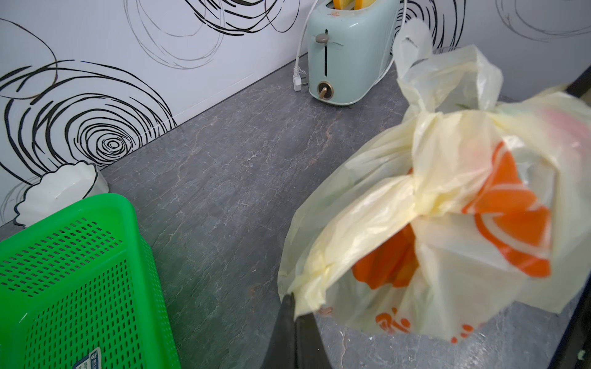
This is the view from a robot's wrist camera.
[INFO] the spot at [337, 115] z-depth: 18.9 in
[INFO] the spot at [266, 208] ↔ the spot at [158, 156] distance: 11.9 in
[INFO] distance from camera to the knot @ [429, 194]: 3.2 in
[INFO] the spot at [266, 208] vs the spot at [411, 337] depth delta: 4.7 in
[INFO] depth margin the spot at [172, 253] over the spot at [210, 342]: 2.8 in
